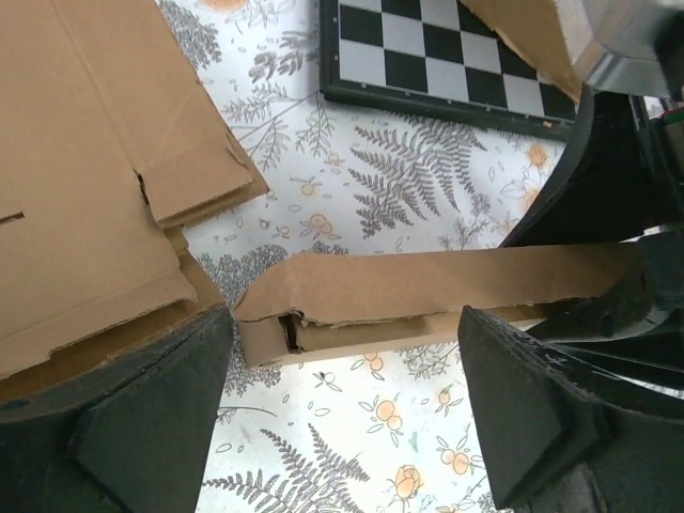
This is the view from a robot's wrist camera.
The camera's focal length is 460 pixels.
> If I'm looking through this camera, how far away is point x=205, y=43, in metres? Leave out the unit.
0.336
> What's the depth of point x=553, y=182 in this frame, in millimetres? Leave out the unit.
199
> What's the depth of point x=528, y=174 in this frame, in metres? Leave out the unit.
0.385
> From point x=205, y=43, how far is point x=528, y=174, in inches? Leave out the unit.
10.8
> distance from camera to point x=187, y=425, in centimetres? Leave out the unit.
10.9
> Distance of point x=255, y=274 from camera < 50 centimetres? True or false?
true
